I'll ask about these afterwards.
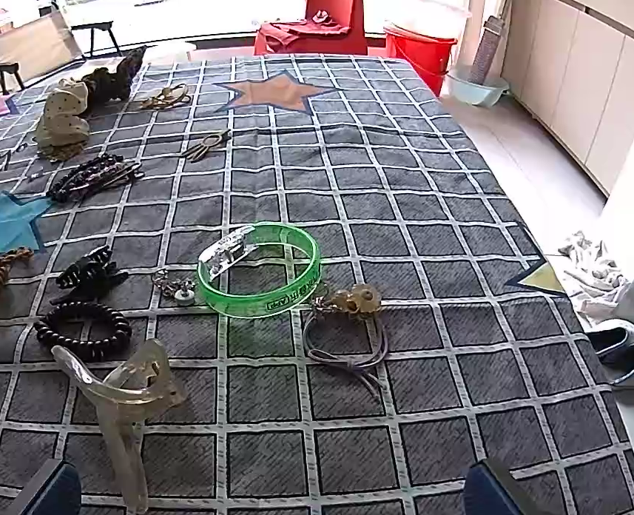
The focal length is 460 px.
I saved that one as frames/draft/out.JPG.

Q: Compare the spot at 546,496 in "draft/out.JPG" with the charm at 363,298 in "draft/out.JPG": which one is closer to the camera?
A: The spot at 546,496 in "draft/out.JPG" and the charm at 363,298 in "draft/out.JPG" differ in depth, and the closer of them is the spot at 546,496 in "draft/out.JPG".
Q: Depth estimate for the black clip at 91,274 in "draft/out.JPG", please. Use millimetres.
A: Relative to the camera, the black clip at 91,274 in "draft/out.JPG" sits at a depth of 269 mm.
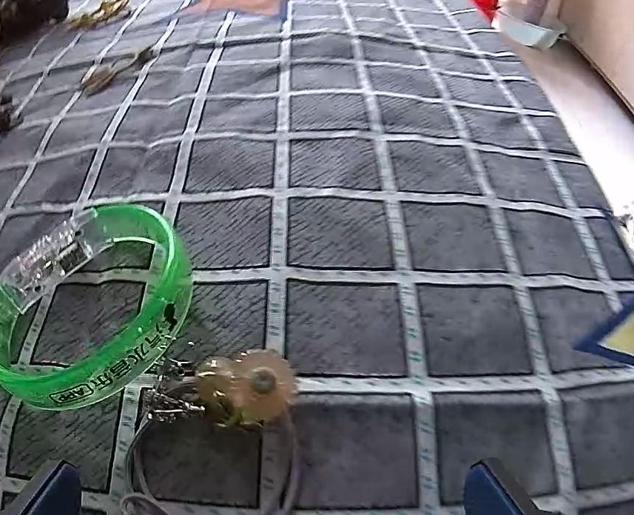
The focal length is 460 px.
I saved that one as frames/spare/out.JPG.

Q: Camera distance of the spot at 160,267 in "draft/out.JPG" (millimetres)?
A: The spot at 160,267 in "draft/out.JPG" appears at a camera distance of 291 mm.
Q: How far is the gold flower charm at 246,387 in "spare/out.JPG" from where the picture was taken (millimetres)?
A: The gold flower charm at 246,387 in "spare/out.JPG" lies at roughly 113 mm from the camera.
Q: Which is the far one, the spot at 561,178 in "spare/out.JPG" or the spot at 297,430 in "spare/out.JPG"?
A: Comparing the spot at 561,178 in "spare/out.JPG" with the spot at 297,430 in "spare/out.JPG", the object at greater depth is the spot at 561,178 in "spare/out.JPG".
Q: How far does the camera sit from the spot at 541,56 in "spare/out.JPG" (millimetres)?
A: The camera depth at the spot at 541,56 in "spare/out.JPG" is 1584 mm.
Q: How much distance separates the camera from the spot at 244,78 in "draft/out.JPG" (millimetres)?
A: The spot at 244,78 in "draft/out.JPG" appears at a camera distance of 560 mm.
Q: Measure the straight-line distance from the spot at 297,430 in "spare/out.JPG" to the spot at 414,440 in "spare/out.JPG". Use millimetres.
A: A straight line from the spot at 297,430 in "spare/out.JPG" to the spot at 414,440 in "spare/out.JPG" would be 33 mm long.
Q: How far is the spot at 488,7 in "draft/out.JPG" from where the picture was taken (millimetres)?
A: The spot at 488,7 in "draft/out.JPG" lies at roughly 1814 mm from the camera.
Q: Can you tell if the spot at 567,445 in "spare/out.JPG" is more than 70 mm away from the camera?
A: Yes
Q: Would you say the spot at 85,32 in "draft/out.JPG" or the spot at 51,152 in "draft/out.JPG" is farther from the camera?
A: Comparing how far the spot at 85,32 in "draft/out.JPG" and the spot at 51,152 in "draft/out.JPG" are from the camera, the farther is the spot at 85,32 in "draft/out.JPG".
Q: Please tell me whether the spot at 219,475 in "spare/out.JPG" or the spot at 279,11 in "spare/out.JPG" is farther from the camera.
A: When the spot at 219,475 in "spare/out.JPG" and the spot at 279,11 in "spare/out.JPG" are compared by camera distance, the farther is the spot at 279,11 in "spare/out.JPG".
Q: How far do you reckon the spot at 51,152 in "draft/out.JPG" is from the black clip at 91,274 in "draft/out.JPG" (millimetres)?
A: The segment joining the spot at 51,152 in "draft/out.JPG" and the black clip at 91,274 in "draft/out.JPG" has a length of 238 mm.
